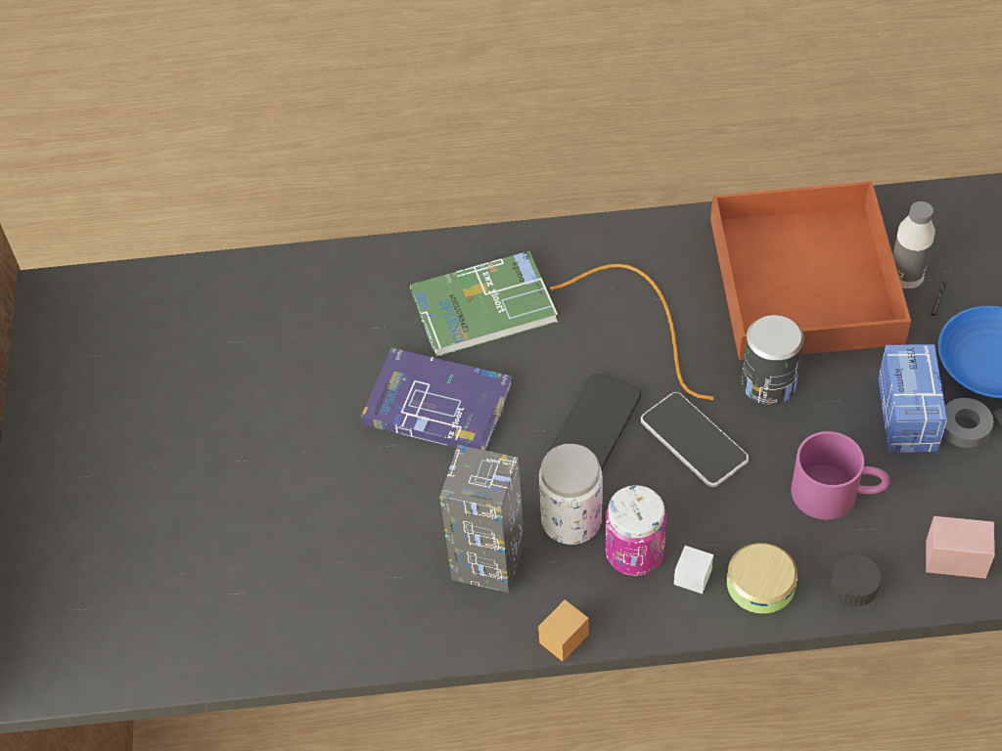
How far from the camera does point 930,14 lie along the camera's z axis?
12.669 feet

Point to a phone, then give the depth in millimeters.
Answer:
(695, 439), 2234 millimeters

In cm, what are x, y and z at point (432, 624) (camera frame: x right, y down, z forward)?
(-8.6, 31.0, 210.3)

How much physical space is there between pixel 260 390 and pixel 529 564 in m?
0.46

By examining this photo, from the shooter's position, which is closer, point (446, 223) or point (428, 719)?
point (428, 719)

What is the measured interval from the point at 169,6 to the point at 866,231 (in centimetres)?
214.5

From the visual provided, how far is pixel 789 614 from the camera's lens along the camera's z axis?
6.850ft

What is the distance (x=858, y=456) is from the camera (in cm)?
213.6

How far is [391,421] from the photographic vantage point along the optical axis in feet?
7.42

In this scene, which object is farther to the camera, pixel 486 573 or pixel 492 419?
pixel 492 419

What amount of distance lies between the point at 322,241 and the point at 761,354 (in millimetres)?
687

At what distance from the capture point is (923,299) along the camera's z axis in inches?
92.99

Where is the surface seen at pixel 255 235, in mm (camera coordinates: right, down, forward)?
(-518, -296, 3569)

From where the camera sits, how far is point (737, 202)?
243.2 cm

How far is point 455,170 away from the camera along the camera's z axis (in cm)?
364.9

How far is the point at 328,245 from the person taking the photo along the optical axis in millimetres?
2470

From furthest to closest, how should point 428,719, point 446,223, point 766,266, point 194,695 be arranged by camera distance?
point 446,223 > point 428,719 > point 766,266 > point 194,695

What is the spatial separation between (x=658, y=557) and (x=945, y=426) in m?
0.43
